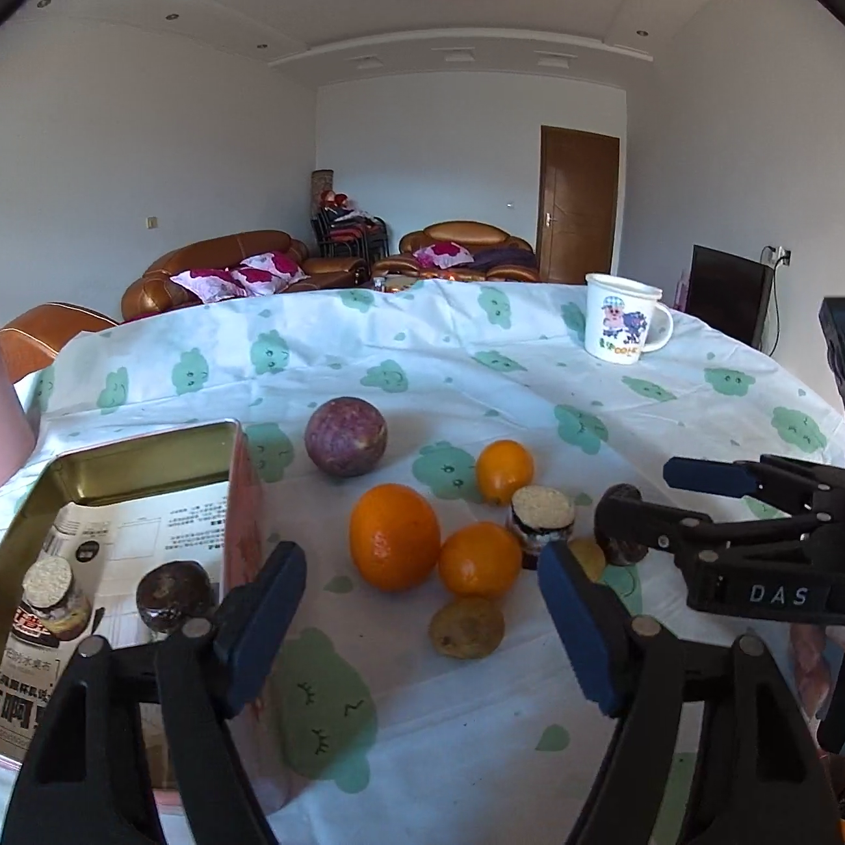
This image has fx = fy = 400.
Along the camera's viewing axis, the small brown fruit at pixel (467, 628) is 139 mm out.
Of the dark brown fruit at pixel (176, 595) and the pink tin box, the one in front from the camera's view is the dark brown fruit.
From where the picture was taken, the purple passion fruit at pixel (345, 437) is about 224 mm away.
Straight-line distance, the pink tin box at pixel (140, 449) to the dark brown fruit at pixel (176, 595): 118 mm.
